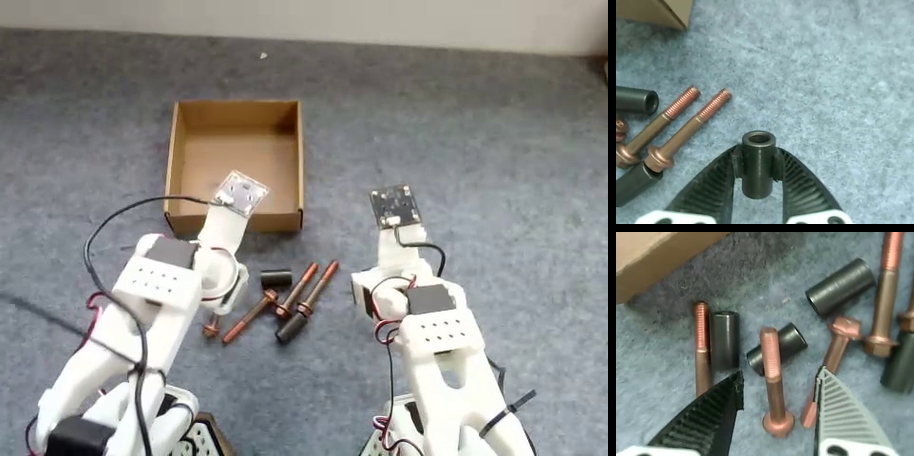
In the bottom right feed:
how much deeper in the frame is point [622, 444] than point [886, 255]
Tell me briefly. That's about 1.7 inches.
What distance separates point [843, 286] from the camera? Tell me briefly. It's 5.2 inches away.
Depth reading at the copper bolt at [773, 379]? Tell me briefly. Its depth is about 5.4 inches.
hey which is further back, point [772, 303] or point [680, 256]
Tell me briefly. It's point [772, 303].
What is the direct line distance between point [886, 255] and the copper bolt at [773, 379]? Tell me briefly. Roughly 3.6 inches in a straight line.
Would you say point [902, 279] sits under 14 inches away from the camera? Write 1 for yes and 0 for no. 1
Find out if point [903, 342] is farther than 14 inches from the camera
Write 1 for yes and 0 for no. 0
